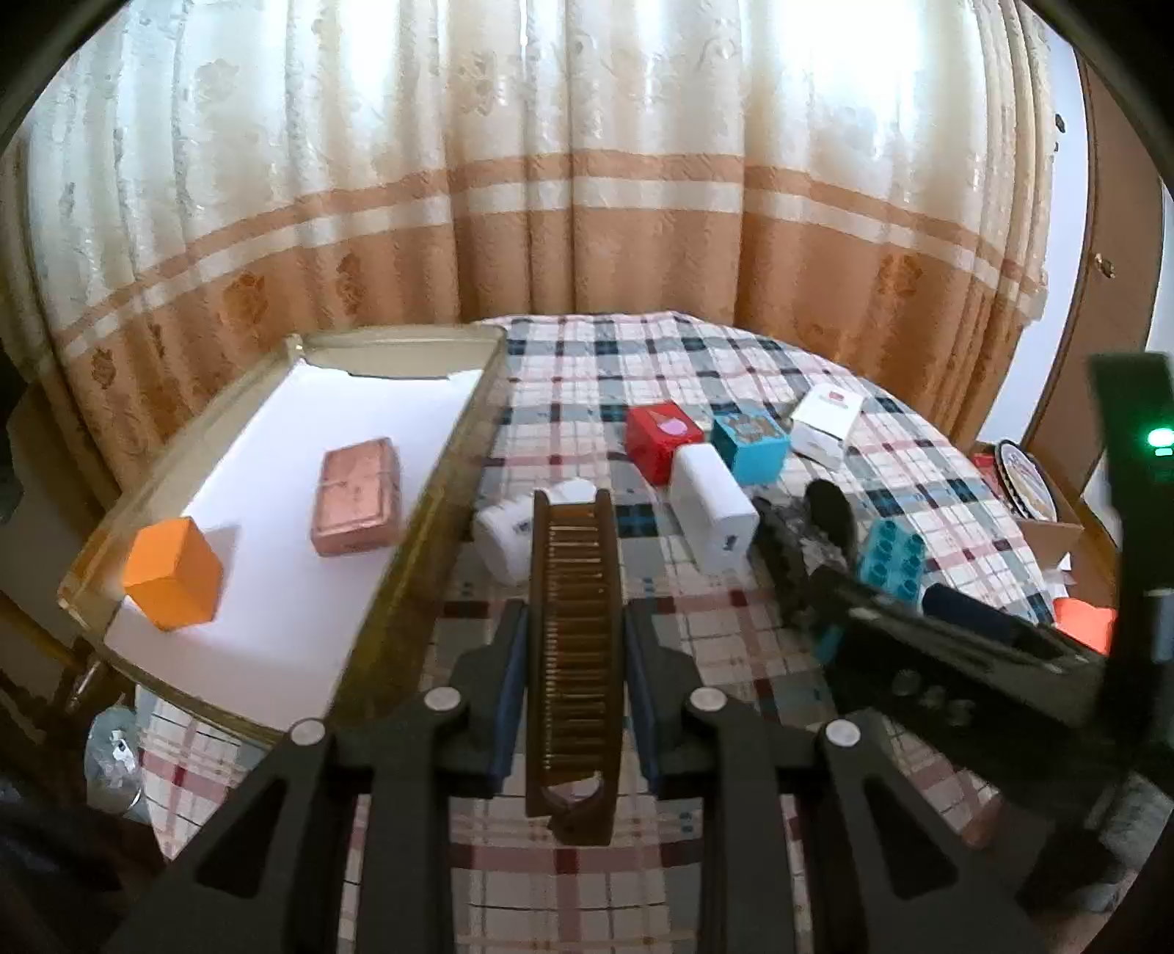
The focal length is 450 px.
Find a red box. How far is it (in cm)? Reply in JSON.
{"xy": [661, 439], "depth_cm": 23.5}
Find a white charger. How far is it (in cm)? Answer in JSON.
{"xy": [716, 509], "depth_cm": 18.5}
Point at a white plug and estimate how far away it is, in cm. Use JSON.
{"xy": [507, 535], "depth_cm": 18.0}
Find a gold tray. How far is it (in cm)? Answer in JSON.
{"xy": [419, 542], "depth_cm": 16.1}
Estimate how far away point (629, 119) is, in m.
0.33
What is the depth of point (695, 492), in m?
0.20
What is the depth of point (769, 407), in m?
0.31
